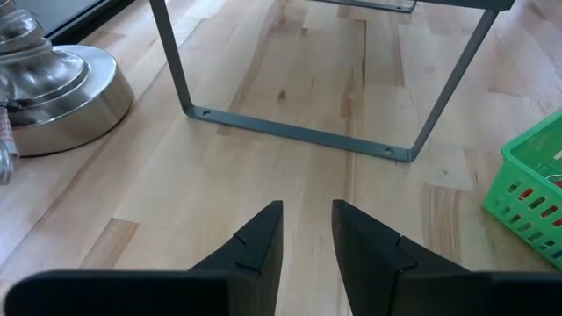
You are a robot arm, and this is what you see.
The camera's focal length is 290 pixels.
- Please say distance from gripper finger tip until the green bin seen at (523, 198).
(a) 13.6 in
(b) 6.4 in
(c) 3.0 in
- (b)
